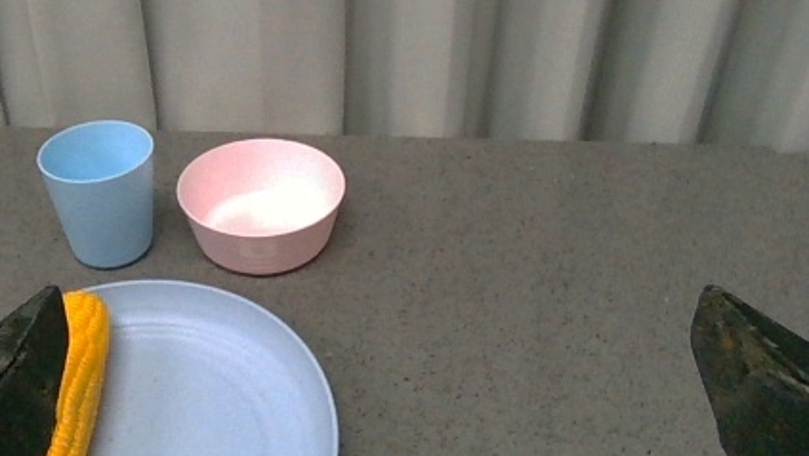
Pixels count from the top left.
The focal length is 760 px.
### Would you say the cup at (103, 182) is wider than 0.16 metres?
no

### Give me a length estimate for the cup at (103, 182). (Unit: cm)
10.2 centimetres

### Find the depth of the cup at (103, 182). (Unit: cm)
48.3 centimetres

